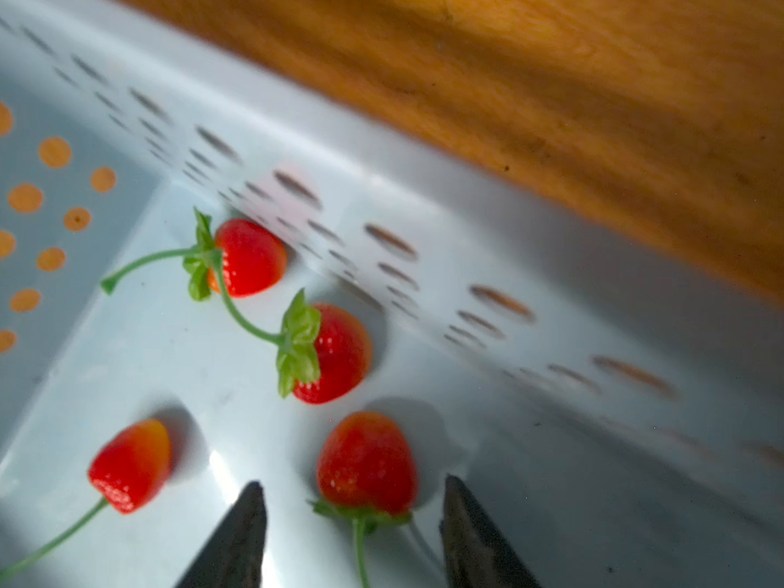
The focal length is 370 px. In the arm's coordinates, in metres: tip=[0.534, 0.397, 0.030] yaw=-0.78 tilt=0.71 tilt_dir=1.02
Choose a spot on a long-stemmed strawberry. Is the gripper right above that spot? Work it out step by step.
Long-stemmed strawberry: at (251, 251)
Going straight down, the gripper lands at: (341, 501)
Offset right in the image ≈ -0.027 m
Offset up in the image ≈ 0.063 m
Image right, in the arm's axes = (cos(yaw), sin(yaw)) = (cos(-0.78), sin(-0.78)) = (0.711, -0.703)
Image up, in the arm's axes = (-sin(yaw), cos(yaw)) = (0.703, 0.711)
Move = offset right · image right + offset up · image up = -0.027 · (0.711, -0.703) + 0.063 · (0.703, 0.711) = (0.025, 0.064) m
Goal = tip + move = (0.534, 0.397) + (0.025, 0.064) = (0.559, 0.461) m
Length of the move = √(0.025² + 0.064²) = 0.069 m
Lined up (within 0.02 m)? 0.069 ≥ 0.02, so no
